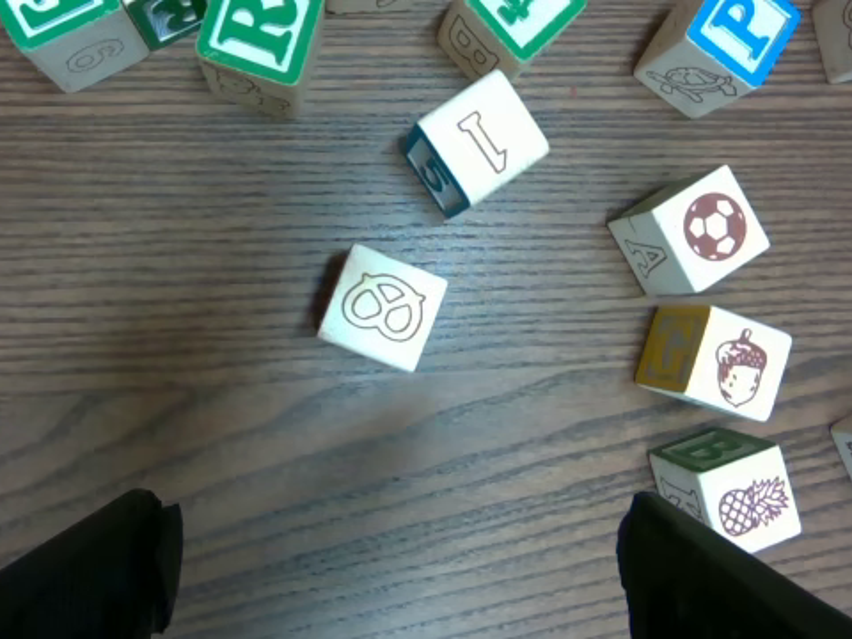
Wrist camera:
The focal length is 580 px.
**Question:** If paper is unrolled rightward across the image from beyond both, which of the white cube at <387, 295> or the green-faced cube at <77, 36> vanishes under it second?
[A] the white cube [B] the green-faced cube
**Answer:** A

**Question:** Which should a helper touch first if told to work through the objects from left to right in this photo, the green-faced cube at <77, 36> or the white cube at <387, 295>?
[A] the green-faced cube [B] the white cube
**Answer:** A

